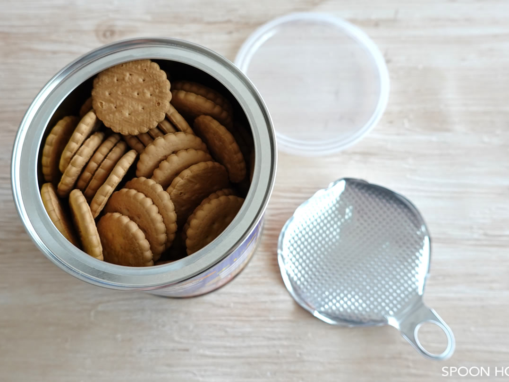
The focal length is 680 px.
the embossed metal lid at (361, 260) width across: 6.9 cm
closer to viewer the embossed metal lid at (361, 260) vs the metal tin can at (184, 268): the metal tin can
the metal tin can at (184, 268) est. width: 9.7 cm
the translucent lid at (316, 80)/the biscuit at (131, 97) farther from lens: the translucent lid
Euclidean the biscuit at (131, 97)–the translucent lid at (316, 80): 11.7 cm
